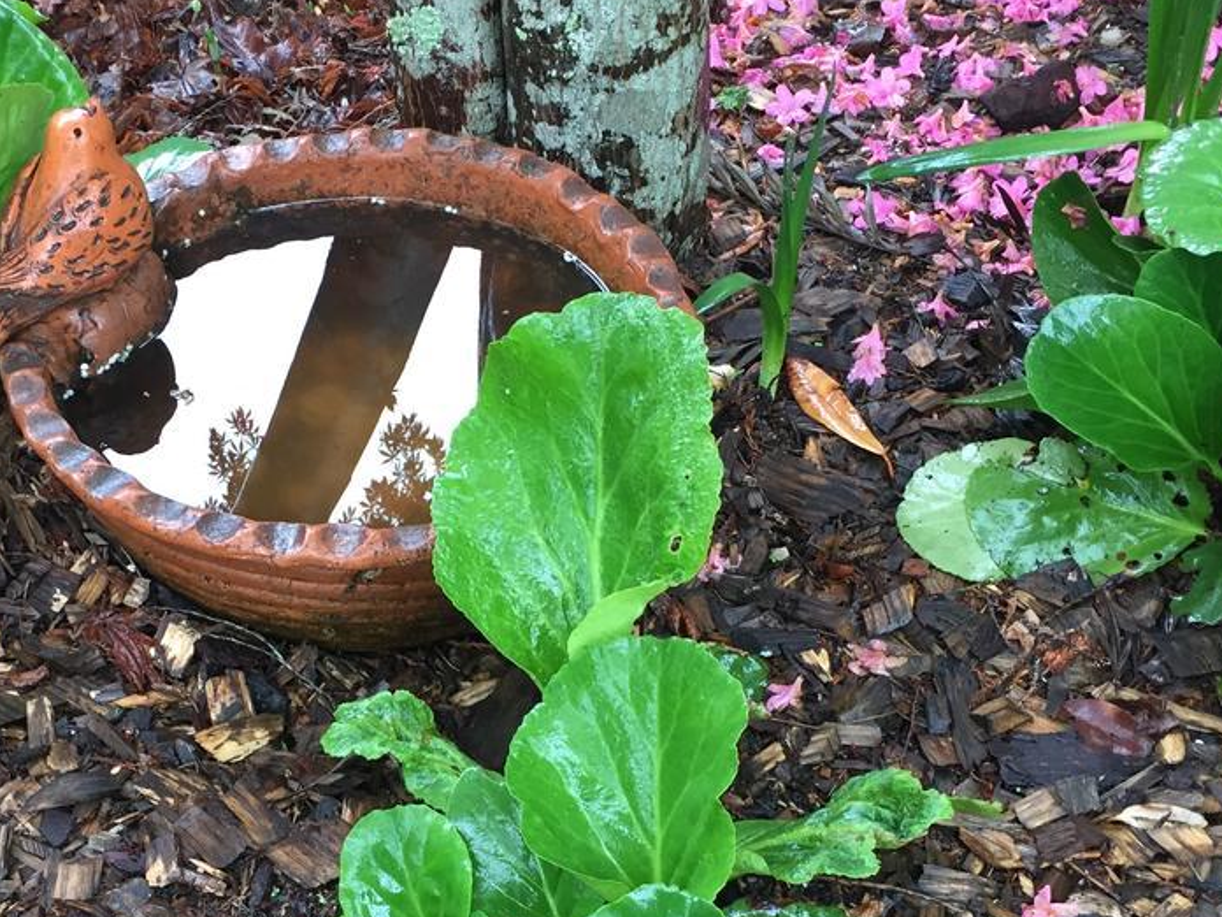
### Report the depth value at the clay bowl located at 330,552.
38.1 inches.

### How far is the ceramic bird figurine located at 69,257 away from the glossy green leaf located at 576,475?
12.0 inches.

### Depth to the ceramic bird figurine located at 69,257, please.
41.5 inches.

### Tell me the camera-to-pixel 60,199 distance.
41.3 inches.

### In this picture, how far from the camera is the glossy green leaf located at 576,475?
36.3 inches.

